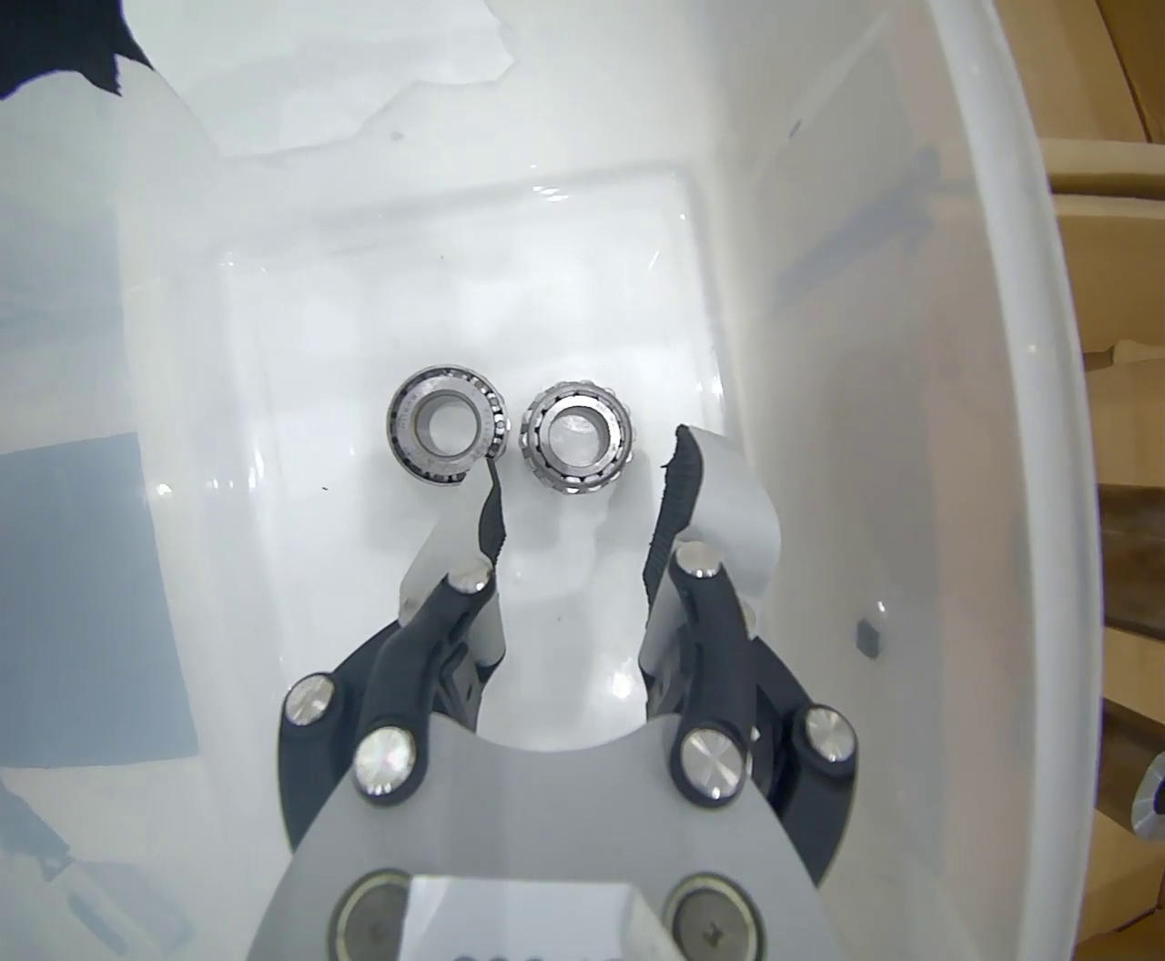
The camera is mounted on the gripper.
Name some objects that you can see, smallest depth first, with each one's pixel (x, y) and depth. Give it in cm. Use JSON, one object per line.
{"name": "white plastic bin", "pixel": [819, 236], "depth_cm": 9.6}
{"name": "metal roller bearing", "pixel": [411, 409], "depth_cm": 13.5}
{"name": "metal roller bearing", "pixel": [576, 437], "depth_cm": 14.6}

